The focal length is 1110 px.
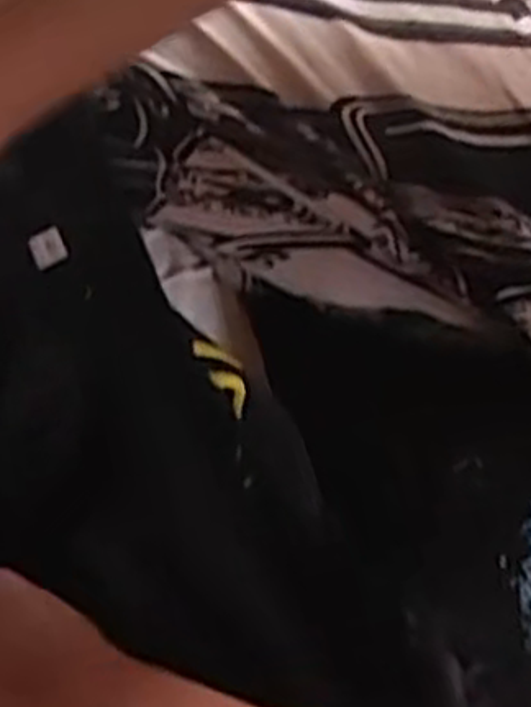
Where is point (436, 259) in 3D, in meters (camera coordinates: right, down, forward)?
(0.061, -0.035, 0.406)

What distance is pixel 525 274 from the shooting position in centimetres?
39.7

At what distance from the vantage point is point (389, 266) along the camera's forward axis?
1.390 ft

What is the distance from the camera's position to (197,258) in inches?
17.66

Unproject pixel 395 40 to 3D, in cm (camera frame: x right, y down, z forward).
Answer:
(5.2, -12.3, 42.8)

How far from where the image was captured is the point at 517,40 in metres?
0.434

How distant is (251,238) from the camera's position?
1.391 feet

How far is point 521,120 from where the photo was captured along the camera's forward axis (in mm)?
418

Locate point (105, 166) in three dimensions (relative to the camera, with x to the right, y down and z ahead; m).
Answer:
(-0.061, -0.072, 0.417)

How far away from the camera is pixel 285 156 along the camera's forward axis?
1.352ft

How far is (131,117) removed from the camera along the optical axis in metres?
0.420

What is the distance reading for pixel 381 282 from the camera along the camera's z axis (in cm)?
42.7
